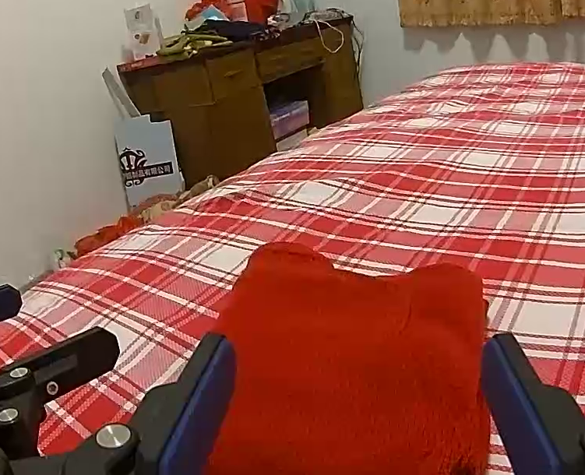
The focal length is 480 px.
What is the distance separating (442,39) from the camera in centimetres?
234.4

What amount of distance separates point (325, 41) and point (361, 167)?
200.6cm

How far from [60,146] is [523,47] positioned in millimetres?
2304

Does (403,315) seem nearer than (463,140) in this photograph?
Yes

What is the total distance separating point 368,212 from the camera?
56.4cm

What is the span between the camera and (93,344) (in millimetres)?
152

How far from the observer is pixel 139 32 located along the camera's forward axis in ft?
6.817

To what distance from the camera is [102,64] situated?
6.876 ft

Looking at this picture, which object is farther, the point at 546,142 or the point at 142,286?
the point at 546,142

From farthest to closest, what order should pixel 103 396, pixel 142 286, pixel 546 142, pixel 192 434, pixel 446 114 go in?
pixel 446 114, pixel 546 142, pixel 142 286, pixel 103 396, pixel 192 434

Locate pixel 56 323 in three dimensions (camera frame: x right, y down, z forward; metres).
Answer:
(-0.257, 0.094, 0.469)

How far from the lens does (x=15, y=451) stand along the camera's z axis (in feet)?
0.347

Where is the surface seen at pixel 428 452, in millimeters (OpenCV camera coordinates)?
(62, 105, 207)

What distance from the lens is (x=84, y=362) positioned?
14.8cm

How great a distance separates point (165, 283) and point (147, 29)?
1975 mm

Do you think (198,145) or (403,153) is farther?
(198,145)

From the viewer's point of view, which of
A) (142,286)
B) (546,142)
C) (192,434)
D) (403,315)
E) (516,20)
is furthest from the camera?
(516,20)

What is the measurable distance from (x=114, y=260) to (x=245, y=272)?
0.254 metres

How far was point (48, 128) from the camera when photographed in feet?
6.418

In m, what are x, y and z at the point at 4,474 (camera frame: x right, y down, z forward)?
(-0.056, 0.045, 0.071)

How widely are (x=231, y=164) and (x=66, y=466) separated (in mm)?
2113

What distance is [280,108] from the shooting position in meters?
2.421

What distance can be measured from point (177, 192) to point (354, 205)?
1.744 metres
